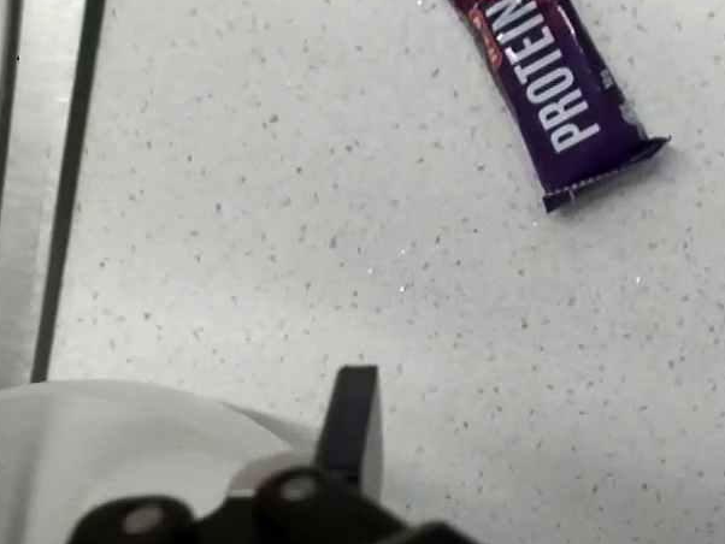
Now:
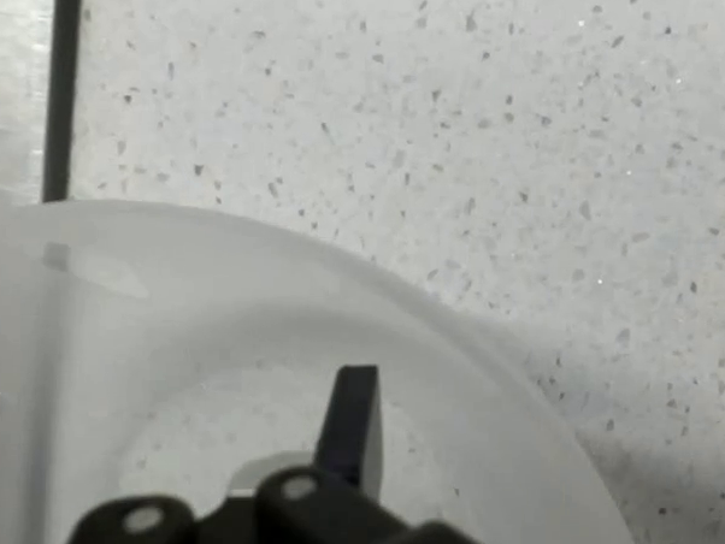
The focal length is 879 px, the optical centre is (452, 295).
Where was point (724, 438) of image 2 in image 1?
[483, 527]
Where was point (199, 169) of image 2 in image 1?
[150, 318]
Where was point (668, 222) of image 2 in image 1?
[456, 386]
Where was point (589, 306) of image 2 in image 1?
[402, 434]
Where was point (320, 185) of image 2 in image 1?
[231, 338]
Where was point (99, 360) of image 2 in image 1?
[70, 441]
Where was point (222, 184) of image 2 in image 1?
[165, 330]
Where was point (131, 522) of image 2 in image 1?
on the gripper
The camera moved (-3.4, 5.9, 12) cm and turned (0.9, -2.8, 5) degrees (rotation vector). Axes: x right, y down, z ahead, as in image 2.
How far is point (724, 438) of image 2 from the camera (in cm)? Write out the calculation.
Same point in image 1: (483, 527)
Lens distortion: small
Corrected for the turn = (483, 527) rotated by (-0.9, 2.8, -5) degrees = (547, 537)
Disparity in x = 547 - 724 = -177 px
Pixels from centre = 547 - 452 = 95 px
Depth = (focal length × move right - pixels from centre × move ahead) / disparity = (879 × (-3.4) - 95 × 12) / (-177) = (-2988.6 - 1140) / (-177) = -4128.6 / (-177) = 23.3 cm
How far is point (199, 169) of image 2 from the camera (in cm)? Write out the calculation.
Same point in image 1: (150, 318)
Lens distortion: small
Corrected for the turn = (150, 318) rotated by (-0.9, 2.8, -5) degrees = (201, 355)
Disparity in y = 355 - 169 = 186 px
Pixels from centre = 355 - 295 = 60 px
Depth = (focal length × move down - pixels from centre × move ahead) / disparity = (879 × 5.9 - 60 × 12) / 186 = (5186.1 - 720) / 186 = 4466.1 / 186 = 24.0 cm
